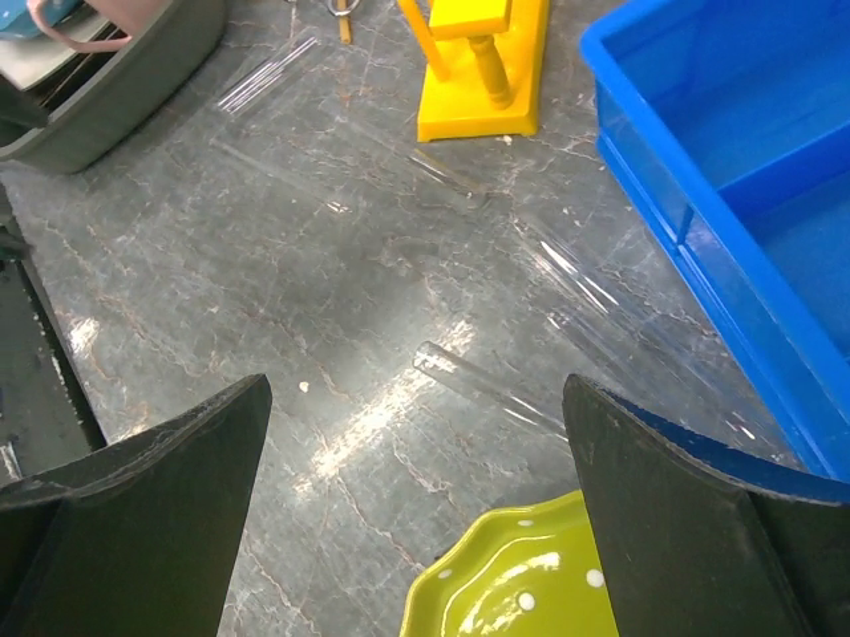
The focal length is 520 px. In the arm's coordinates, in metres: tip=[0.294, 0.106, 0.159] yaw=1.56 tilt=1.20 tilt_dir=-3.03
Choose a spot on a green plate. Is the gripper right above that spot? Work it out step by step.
Green plate: pixel (531, 597)
Spot straight below the gripper: (502, 438)
Gap right in the picture ≈ 0.011 m
Gap up in the picture ≈ -0.077 m
Picture right, in the arm's axes = (cos(yaw), sin(yaw)) = (cos(1.56), sin(1.56)) = (0.011, 1.000)
Picture up, in the arm's axes = (-sin(yaw), cos(yaw)) = (-1.000, 0.011)
Move = gap right × picture right + gap up × picture up = 0.011 × (0.011, 1.000) + (-0.077) × (-1.000, 0.011) = (0.077, 0.010) m
Goal = tip + move = (0.294, 0.106) + (0.077, 0.010) = (0.371, 0.116) m
Length of the move = √(0.077² + 0.010²) = 0.078 m
Lined up (within 0.02 m)? 0.078 ≥ 0.02, so no
